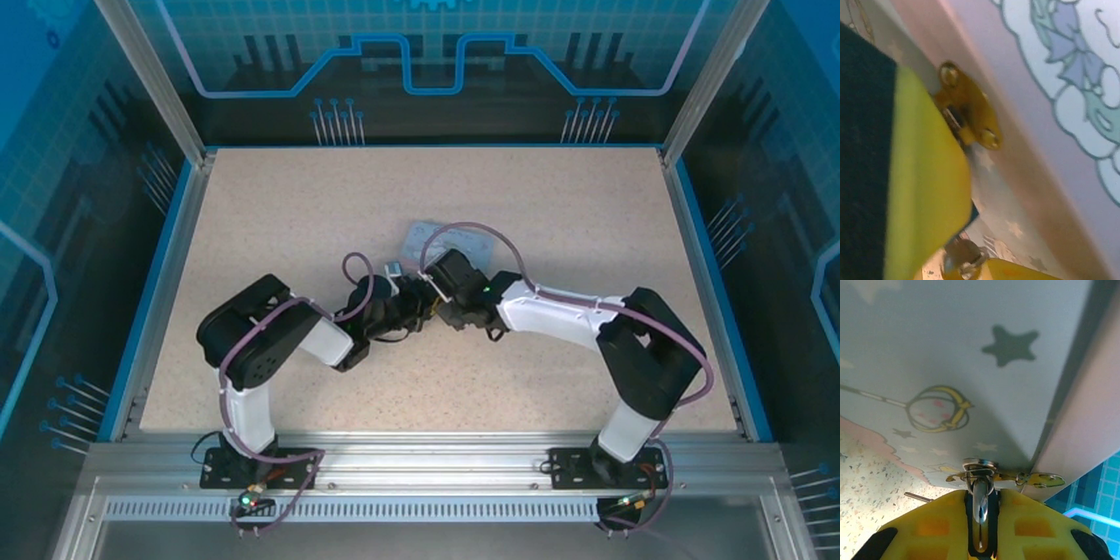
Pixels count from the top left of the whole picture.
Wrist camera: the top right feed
wrist camera: gripper needs up or down to point at the brass fitting @ (969, 110)?
up

how far left or right do the fingers have to go to be in line with the brass fitting @ (969, 110)
right: 0.3 centimeters

